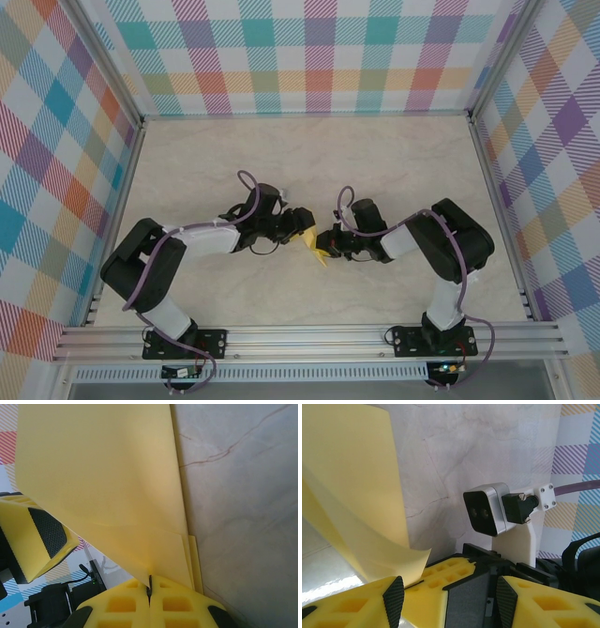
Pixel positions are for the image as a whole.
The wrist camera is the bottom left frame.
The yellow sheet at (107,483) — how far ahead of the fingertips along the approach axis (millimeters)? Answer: 12 millimeters
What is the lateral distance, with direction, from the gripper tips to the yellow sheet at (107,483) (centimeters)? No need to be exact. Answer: Left by 2 centimeters
